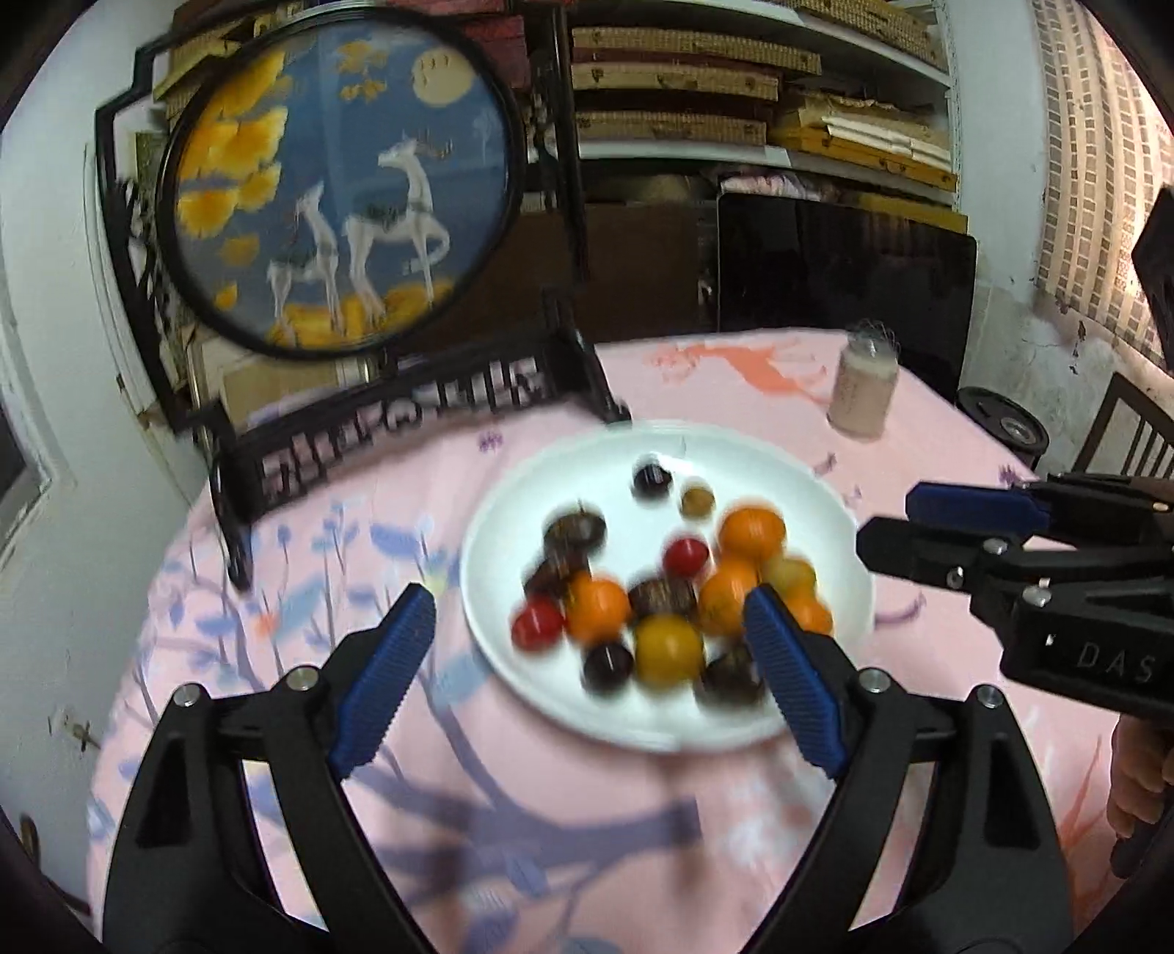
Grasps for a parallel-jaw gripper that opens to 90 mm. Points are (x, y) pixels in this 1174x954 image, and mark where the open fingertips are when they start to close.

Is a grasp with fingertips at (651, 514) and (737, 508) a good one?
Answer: Yes

